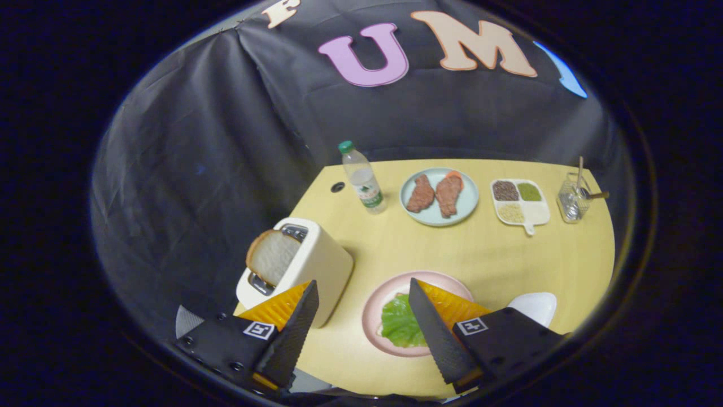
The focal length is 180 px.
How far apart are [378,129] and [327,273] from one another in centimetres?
64.7

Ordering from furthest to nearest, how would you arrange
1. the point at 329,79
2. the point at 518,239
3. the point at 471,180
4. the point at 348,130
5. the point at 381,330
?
the point at 348,130, the point at 329,79, the point at 471,180, the point at 518,239, the point at 381,330

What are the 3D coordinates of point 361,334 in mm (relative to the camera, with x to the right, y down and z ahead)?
(-11, 282, 292)

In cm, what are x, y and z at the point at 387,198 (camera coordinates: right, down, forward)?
(6.3, -4.2, 55.0)

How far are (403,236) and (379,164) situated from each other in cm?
38.9

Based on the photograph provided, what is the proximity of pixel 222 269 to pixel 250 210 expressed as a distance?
0.333 metres

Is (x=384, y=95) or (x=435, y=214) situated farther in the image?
(x=384, y=95)

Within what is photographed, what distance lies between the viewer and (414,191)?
0.505 m

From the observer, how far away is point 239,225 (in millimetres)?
652

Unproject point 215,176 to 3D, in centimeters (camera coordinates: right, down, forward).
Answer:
(-59.1, -15.6, 53.4)

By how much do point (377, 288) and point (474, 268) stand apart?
20.8cm

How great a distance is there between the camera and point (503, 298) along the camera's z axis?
0.249 metres

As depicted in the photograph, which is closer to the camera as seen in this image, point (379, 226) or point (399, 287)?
point (399, 287)

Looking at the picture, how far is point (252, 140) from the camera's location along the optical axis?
640 millimetres

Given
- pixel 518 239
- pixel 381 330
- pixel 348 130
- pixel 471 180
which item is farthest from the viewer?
pixel 348 130

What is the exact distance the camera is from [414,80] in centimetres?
46.9

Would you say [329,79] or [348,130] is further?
[348,130]

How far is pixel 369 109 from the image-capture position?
2.060 feet

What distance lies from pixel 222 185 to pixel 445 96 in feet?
3.011

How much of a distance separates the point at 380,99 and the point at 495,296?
769 millimetres

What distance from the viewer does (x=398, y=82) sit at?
497 millimetres

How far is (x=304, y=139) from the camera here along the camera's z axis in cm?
81.3

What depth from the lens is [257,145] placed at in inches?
26.17
